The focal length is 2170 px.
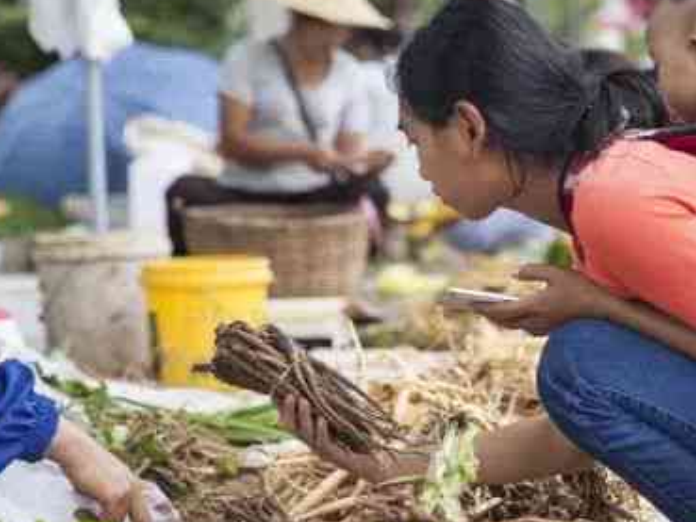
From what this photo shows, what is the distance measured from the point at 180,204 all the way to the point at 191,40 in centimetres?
823

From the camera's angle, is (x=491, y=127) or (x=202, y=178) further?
(x=202, y=178)

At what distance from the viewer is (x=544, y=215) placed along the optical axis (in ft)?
12.2

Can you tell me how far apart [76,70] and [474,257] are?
11.7 feet

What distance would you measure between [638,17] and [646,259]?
21930mm

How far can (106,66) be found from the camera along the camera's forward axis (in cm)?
1294

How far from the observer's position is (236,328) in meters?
4.00

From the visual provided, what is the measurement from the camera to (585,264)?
3.65 meters

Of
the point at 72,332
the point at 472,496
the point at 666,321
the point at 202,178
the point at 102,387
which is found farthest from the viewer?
the point at 202,178

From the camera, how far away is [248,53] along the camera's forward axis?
28.0 ft

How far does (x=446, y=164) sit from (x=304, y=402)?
1.78 feet

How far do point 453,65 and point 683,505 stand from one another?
33.2 inches

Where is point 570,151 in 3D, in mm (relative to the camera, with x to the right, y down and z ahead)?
(378, -186, 3667)

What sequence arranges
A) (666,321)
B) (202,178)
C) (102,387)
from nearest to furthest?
(666,321)
(102,387)
(202,178)

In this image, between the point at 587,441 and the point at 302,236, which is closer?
the point at 587,441

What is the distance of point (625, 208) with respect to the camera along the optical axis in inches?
134

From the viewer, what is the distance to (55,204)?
1262 cm

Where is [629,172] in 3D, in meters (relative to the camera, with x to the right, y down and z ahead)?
(0.45, -0.14, 3.43)

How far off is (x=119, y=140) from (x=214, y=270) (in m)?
6.11

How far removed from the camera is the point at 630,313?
11.6 ft

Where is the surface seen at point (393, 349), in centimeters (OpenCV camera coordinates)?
(14, 28, 677)

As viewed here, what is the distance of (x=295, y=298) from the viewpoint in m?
7.71
